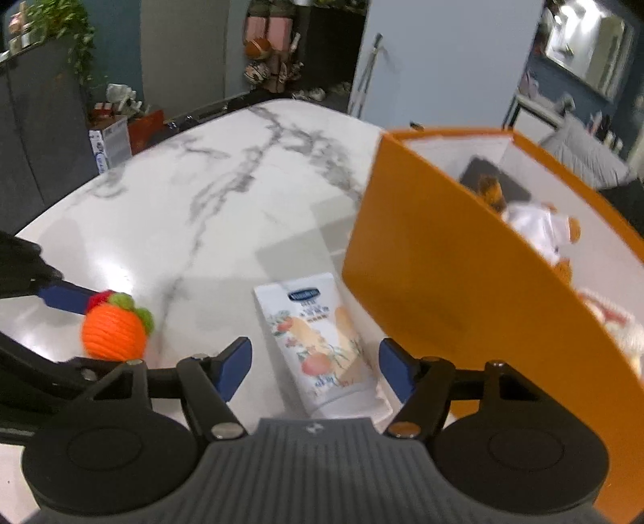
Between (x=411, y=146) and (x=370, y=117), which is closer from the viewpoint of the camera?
(x=411, y=146)

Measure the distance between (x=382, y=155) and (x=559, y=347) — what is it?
127mm

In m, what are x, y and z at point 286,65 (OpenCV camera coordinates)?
(-0.266, -1.829, 2.223)

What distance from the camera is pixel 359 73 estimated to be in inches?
59.88

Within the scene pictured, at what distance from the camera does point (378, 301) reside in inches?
7.80

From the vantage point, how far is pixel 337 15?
7.289ft

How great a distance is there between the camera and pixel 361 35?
2.643m

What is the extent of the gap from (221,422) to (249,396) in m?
0.111

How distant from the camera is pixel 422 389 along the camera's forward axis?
7.6 cm

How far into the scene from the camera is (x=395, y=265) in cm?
17.2

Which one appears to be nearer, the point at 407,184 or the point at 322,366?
the point at 407,184

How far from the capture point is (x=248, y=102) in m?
2.180

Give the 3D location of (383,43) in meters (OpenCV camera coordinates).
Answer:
(0.385, -1.308, 1.340)

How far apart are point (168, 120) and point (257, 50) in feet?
3.167

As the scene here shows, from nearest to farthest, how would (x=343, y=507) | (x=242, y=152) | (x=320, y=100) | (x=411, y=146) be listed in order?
(x=343, y=507), (x=411, y=146), (x=242, y=152), (x=320, y=100)

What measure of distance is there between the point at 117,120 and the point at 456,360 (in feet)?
5.983

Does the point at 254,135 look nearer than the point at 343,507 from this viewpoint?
No

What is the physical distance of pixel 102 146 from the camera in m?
1.183

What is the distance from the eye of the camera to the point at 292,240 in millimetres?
252

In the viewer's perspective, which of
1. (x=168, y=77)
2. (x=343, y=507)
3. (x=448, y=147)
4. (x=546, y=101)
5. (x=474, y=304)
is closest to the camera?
(x=343, y=507)

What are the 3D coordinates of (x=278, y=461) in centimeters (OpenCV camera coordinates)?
(-0.7, 3.4, 4.7)

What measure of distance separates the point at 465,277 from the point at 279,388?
0.120 meters

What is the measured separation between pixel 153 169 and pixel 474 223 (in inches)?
13.08
